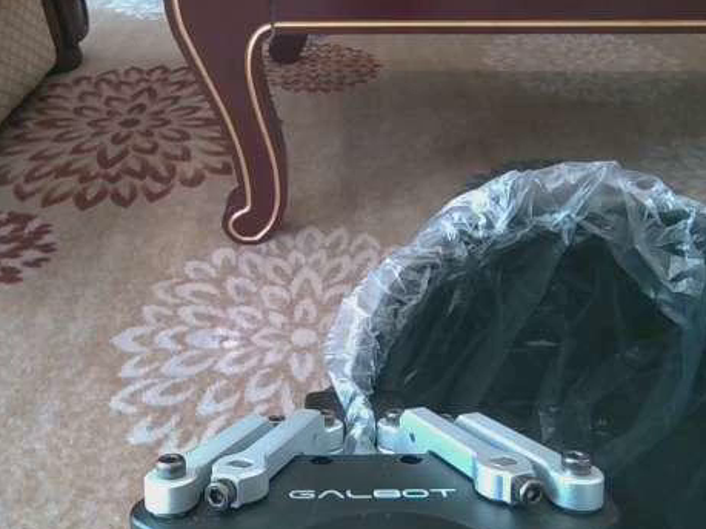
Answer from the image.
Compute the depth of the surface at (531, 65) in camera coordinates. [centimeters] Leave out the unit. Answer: 142.3
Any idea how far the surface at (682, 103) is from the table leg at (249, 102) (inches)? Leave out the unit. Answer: 37.9
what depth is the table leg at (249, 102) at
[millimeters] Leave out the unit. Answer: 745
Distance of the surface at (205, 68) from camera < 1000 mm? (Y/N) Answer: Y.
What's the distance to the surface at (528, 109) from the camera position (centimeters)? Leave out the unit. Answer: 123.5
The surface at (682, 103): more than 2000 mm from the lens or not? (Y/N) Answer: N.
